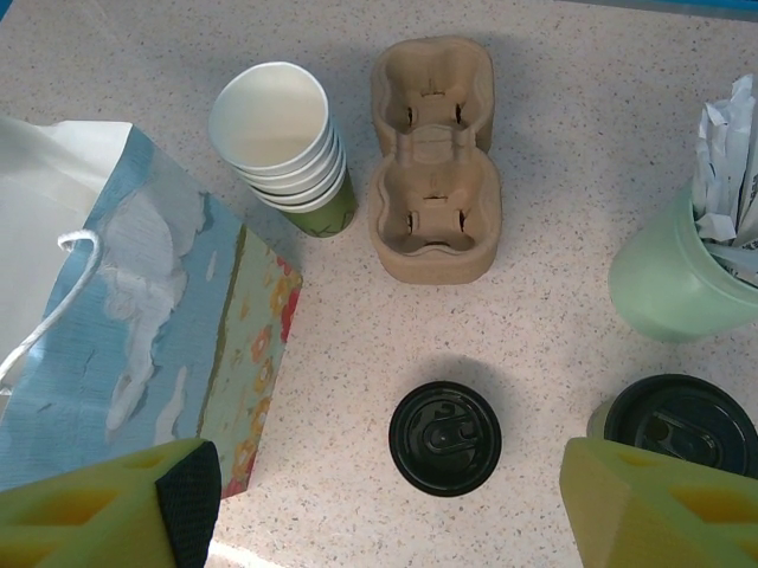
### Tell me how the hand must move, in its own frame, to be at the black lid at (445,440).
right: 5.2 centimeters, then down: 21.4 centimeters, then forward: 22.4 centimeters

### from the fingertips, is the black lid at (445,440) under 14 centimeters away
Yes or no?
no

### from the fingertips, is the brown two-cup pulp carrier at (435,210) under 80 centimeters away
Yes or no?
yes

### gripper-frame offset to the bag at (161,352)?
left: 12.5 centimeters, then down: 7.4 centimeters, then forward: 14.7 centimeters

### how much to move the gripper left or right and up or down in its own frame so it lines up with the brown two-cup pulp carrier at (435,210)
right: 4.5 centimeters, then down: 4.7 centimeters

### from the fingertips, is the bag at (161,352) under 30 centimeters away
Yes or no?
yes

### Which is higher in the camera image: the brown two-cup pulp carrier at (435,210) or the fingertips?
the brown two-cup pulp carrier at (435,210)

